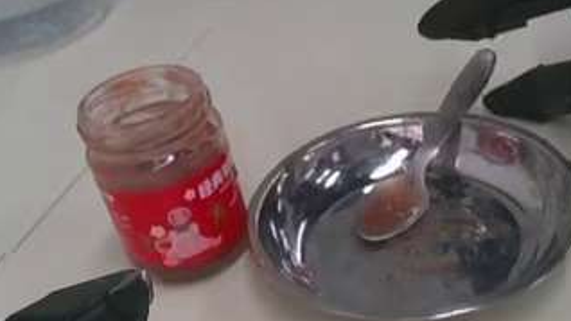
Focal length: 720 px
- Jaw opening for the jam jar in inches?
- 2.1 in
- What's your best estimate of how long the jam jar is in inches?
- 3.5 in
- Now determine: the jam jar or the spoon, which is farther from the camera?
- the spoon
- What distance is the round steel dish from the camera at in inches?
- 11.5 in
